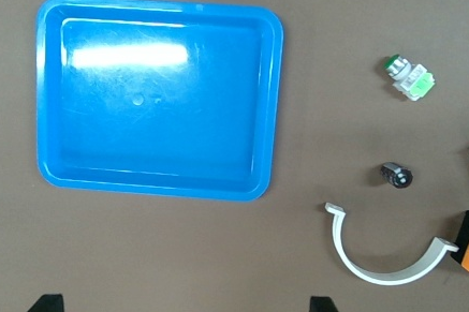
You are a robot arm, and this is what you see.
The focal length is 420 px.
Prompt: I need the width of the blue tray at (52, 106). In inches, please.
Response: 13 inches.

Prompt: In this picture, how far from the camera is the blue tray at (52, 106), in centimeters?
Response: 59 centimeters.

